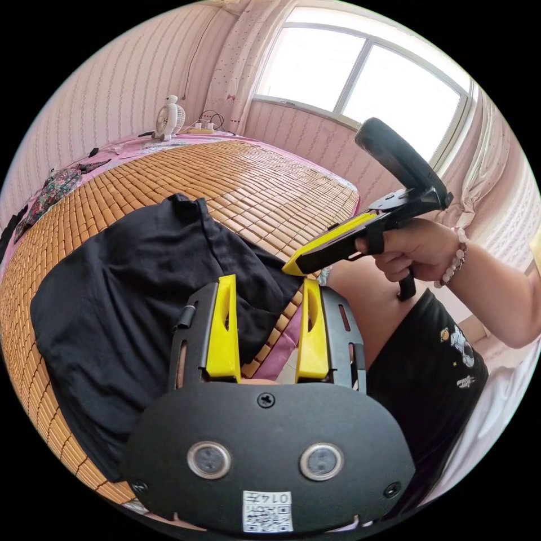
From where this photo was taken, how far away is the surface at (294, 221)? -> 34 cm
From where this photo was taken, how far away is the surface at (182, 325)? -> 7 cm
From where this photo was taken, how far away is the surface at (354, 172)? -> 109 cm
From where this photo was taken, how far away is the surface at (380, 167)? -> 95 cm
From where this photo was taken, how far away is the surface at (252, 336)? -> 17 cm
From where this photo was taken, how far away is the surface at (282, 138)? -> 118 cm
